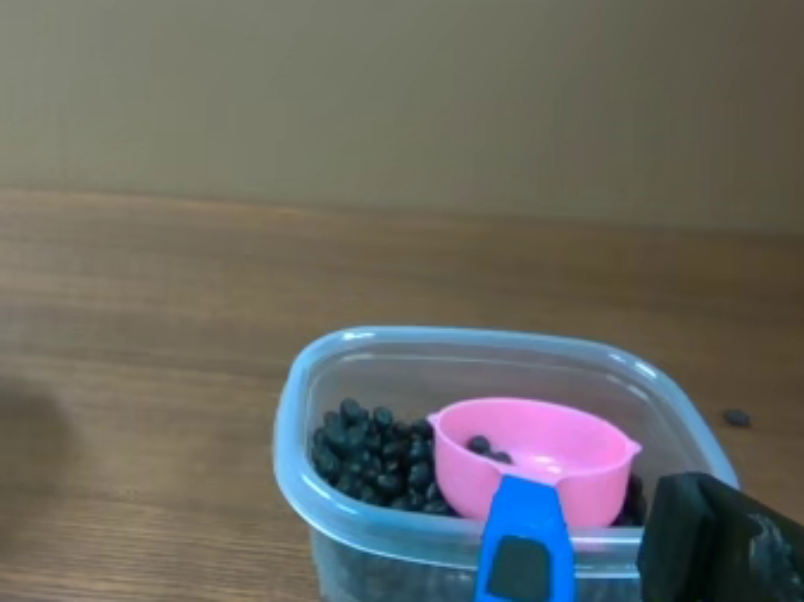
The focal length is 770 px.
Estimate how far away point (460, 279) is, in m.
0.538
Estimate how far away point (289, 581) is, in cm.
30.7
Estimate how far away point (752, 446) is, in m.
0.392
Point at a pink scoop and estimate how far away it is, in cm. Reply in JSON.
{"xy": [569, 450], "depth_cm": 32.0}
